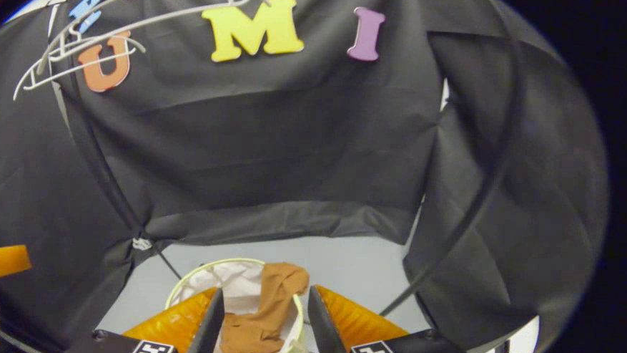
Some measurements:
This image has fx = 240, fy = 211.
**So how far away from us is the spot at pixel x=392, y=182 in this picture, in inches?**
46.1

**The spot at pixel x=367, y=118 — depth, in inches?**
39.0

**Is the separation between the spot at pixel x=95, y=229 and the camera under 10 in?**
no

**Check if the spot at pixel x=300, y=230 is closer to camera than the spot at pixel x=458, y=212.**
no

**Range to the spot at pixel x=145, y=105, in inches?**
27.6

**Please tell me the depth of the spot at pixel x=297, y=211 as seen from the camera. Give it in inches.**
49.3

